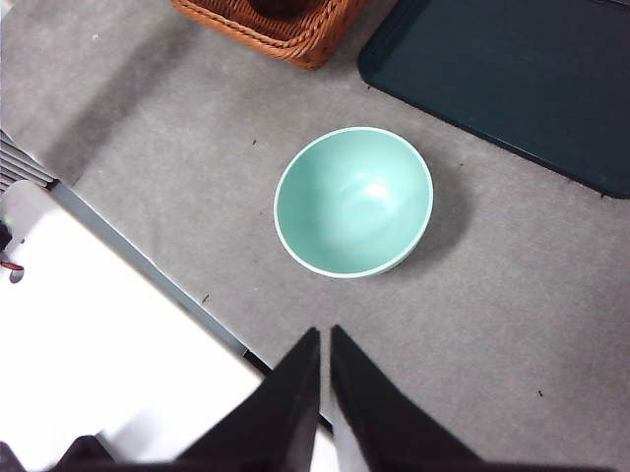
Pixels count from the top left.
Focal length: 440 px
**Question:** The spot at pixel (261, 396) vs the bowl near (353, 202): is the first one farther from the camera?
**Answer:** Nope.

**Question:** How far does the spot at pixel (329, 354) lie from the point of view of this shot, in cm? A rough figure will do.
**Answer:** 35

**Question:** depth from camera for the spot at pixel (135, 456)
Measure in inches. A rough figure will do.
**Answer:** 14

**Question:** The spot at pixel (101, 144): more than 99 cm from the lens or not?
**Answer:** Nope.

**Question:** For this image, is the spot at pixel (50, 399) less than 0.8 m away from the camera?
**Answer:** Yep.

